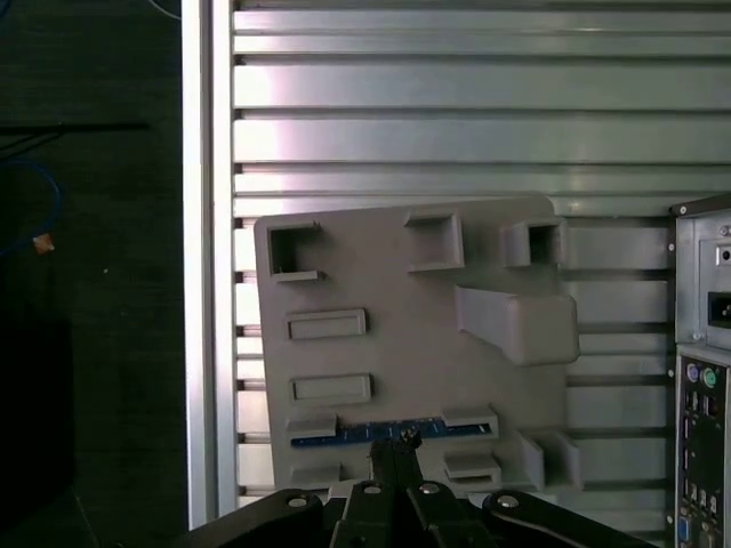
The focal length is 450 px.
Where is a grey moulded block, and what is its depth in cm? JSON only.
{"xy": [533, 330], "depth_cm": 18.8}
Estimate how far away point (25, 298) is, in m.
1.168
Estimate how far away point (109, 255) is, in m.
1.163
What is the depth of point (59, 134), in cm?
105.5
